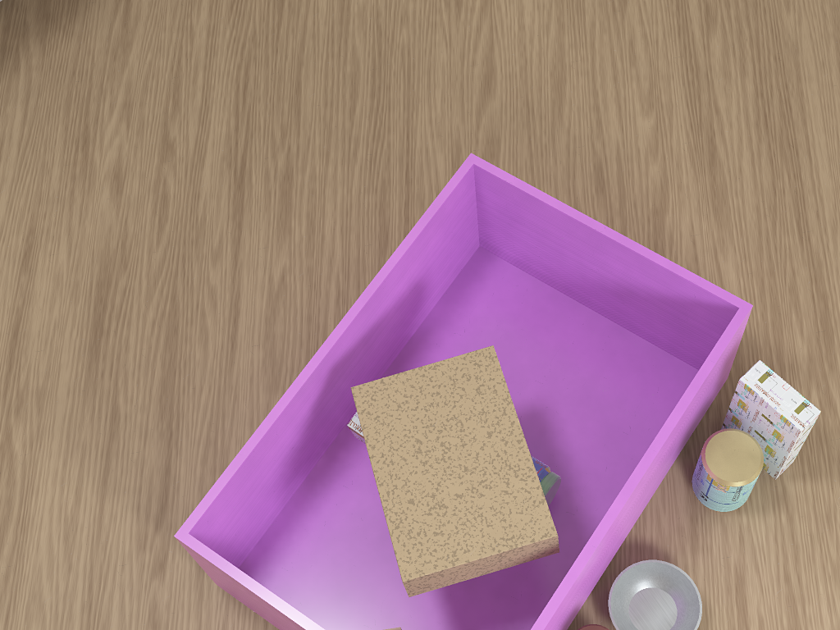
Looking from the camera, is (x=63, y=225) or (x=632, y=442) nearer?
(x=632, y=442)

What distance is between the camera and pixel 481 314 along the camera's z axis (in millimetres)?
1790

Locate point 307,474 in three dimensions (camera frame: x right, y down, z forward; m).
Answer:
(-0.148, 0.209, 1.703)

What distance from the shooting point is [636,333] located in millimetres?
1756

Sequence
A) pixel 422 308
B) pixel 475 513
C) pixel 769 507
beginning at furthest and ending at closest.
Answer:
pixel 422 308, pixel 769 507, pixel 475 513

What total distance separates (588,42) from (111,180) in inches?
29.53

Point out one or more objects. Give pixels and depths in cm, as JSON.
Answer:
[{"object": "box", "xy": [771, 416], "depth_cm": 153.7}, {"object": "can", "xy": [727, 469], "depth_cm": 155.7}]

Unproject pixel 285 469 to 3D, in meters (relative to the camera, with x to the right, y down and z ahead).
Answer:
(-0.169, 0.193, 1.622)

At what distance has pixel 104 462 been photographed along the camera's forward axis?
174.1 centimetres

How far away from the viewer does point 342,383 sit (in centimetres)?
164.1

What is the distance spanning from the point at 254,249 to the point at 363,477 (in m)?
0.39

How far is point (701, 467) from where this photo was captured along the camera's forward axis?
1.58 m

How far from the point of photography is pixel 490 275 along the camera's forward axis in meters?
1.82

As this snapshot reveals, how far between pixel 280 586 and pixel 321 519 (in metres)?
0.10

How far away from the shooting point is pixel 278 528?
167.9 cm

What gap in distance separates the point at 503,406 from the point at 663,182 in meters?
0.53

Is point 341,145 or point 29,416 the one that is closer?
point 29,416

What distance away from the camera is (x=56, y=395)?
1.79 meters
